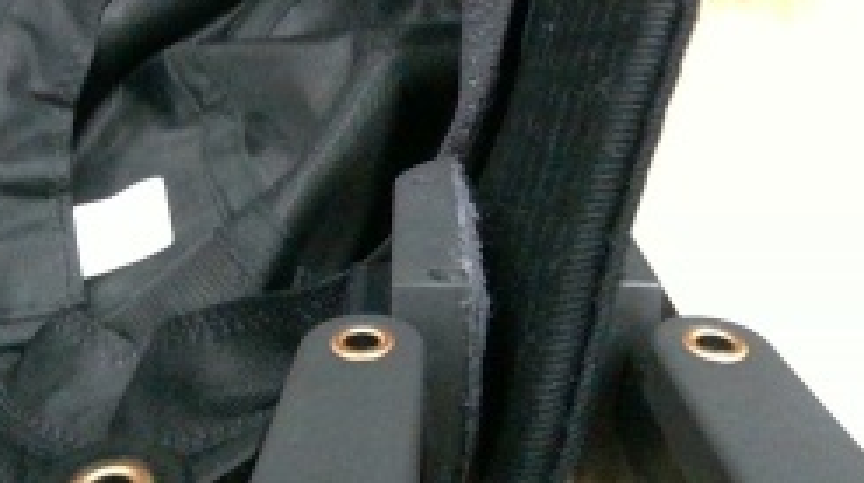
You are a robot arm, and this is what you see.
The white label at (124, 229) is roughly 3 centimetres across.
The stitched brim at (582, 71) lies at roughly 8 centimetres from the camera.
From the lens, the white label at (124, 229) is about 23 centimetres away.
